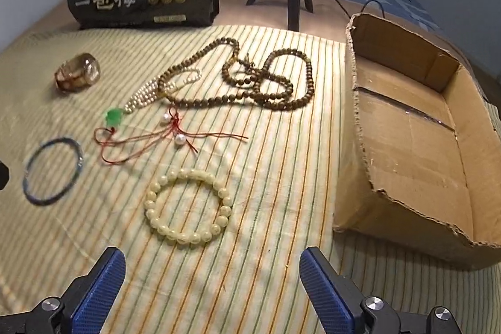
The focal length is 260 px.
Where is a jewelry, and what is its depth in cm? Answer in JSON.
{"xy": [200, 237], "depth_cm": 16.4}
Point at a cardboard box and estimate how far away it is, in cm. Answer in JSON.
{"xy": [425, 175], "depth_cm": 17.8}
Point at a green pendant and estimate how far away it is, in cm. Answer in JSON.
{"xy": [114, 115], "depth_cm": 23.0}
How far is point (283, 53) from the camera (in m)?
0.28
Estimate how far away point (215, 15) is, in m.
0.34
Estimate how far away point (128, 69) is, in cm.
27.4
